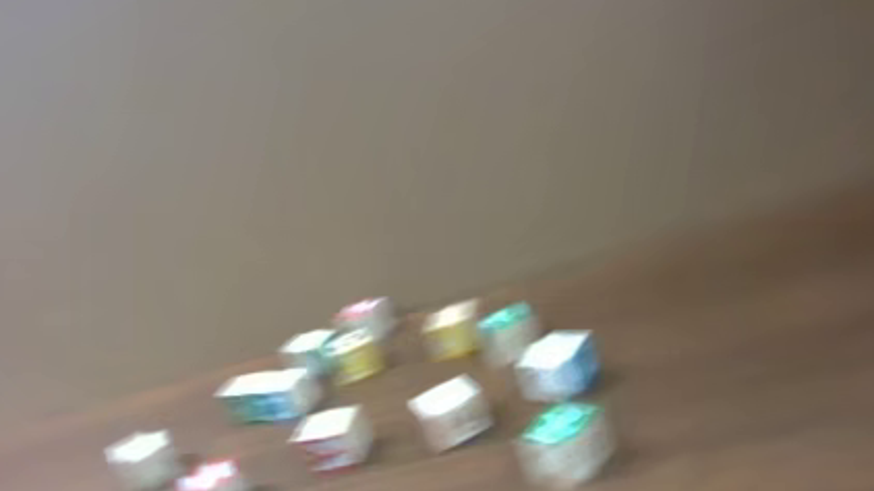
### What camera-frame translation would place the baseball cube at x=450, y=411 exactly where the whitish cube at x=566, y=444 is (left/right, up/down, forward/back)? In mm, please. Roughly is fine. Count right and up and forward as positive.
[+60, -9, -67]

### Is the baseball cube at x=450, y=411 narrow enough for a 18 mm grip?
no

